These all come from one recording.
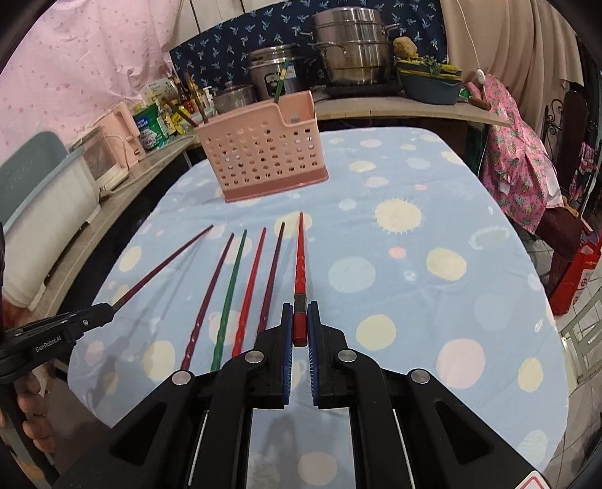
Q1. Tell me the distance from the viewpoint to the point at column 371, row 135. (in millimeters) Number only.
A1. 499

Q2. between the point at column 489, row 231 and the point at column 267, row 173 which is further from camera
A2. point at column 267, row 173

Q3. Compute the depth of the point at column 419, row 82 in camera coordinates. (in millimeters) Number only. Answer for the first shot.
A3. 552

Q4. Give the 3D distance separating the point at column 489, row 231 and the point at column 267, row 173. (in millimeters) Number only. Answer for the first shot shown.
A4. 338

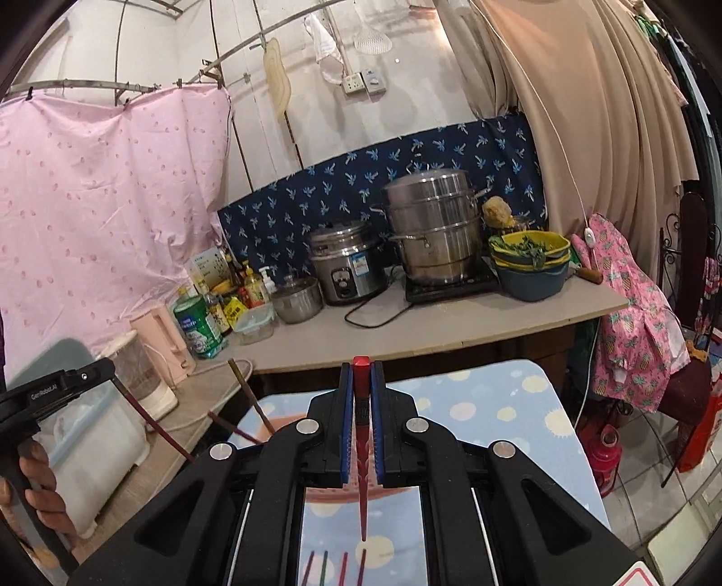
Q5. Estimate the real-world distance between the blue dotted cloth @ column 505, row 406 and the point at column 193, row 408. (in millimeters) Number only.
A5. 698

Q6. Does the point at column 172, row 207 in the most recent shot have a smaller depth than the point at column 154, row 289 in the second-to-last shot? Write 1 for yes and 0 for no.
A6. 0

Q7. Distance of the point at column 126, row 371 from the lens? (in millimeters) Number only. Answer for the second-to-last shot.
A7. 200

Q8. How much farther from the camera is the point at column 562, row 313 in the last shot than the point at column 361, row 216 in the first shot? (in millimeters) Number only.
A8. 271

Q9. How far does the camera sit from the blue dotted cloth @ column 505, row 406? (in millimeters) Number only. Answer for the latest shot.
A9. 428

